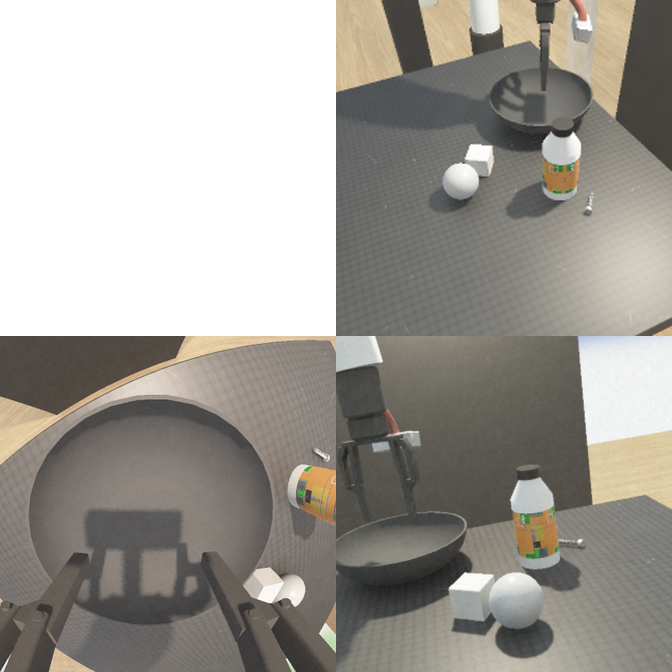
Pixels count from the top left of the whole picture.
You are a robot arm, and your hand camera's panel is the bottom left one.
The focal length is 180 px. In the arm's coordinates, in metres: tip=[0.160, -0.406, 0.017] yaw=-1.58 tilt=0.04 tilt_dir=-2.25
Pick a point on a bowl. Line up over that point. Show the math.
Bowl: at (150, 507)
Where the gripper would land: (142, 514)
Error right in the image ≈ 0.008 m
Error up in the image ≈ 0.007 m
Image right, in the arm's axes = (cos(yaw), sin(yaw)) = (cos(-1.58), sin(-1.58)) = (-0.009, -1.000)
Image up, in the arm's axes = (-sin(yaw), cos(yaw)) = (1.000, -0.009)
Move = error right * image right + error up * image up = 0.008 * (-0.009, -1.000) + 0.007 * (1.000, -0.009) = (0.007, -0.008) m
Target = tip + move = (0.160, -0.406) + (0.007, -0.008) = (0.167, -0.414) m
Distance to move = sqrt(0.007^2 + (-0.008)^2) = 0.011 m
Already lined up (within 0.02 m)? 0.011 < 0.02, so yes
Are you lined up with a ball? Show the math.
Ball: at (291, 589)
Where the gripper would land: (142, 514)
Error right in the image ≈ 0.199 m
Error up in the image ≈ -0.111 m
Image right, in the arm's axes = (cos(yaw), sin(yaw)) = (cos(-1.58), sin(-1.58)) = (-0.009, -1.000)
Image up, in the arm's axes = (-sin(yaw), cos(yaw)) = (1.000, -0.009)
Move = error right * image right + error up * image up = 0.199 * (-0.009, -1.000) + (-0.111) * (1.000, -0.009) = (-0.113, -0.198) m
Target = tip + move = (0.160, -0.406) + (-0.113, -0.198) = (0.047, -0.604) m
Distance to move = sqrt((-0.113)^2 + (-0.198)^2) = 0.228 m
Lined up (within 0.02 m)? 0.228 >= 0.02, so no
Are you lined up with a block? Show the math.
Block: at (264, 584)
Where the gripper would land: (142, 514)
Error right in the image ≈ 0.142 m
Error up in the image ≈ -0.089 m
Image right, in the arm's axes = (cos(yaw), sin(yaw)) = (cos(-1.58), sin(-1.58)) = (-0.009, -1.000)
Image up, in the arm's axes = (-sin(yaw), cos(yaw)) = (1.000, -0.009)
Move = error right * image right + error up * image up = 0.142 * (-0.009, -1.000) + (-0.089) * (1.000, -0.009) = (-0.090, -0.141) m
Target = tip + move = (0.160, -0.406) + (-0.090, -0.141) = (0.070, -0.547) m
Distance to move = sqrt((-0.090)^2 + (-0.141)^2) = 0.167 m
Lined up (within 0.02 m)? 0.167 >= 0.02, so no
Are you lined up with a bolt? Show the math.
Bolt: at (323, 456)
Where the gripper would land: (142, 514)
Error right in the image ≈ 0.240 m
Error up in the image ≈ 0.065 m
Image right, in the arm's axes = (cos(yaw), sin(yaw)) = (cos(-1.58), sin(-1.58)) = (-0.009, -1.000)
Image up, in the arm's axes = (-sin(yaw), cos(yaw)) = (1.000, -0.009)
Move = error right * image right + error up * image up = 0.240 * (-0.009, -1.000) + 0.065 * (1.000, -0.009) = (0.063, -0.241) m
Target = tip + move = (0.160, -0.406) + (0.063, -0.241) = (0.223, -0.647) m
Distance to move = sqrt(0.063^2 + (-0.241)^2) = 0.249 m
Lined up (within 0.02 m)? 0.249 >= 0.02, so no
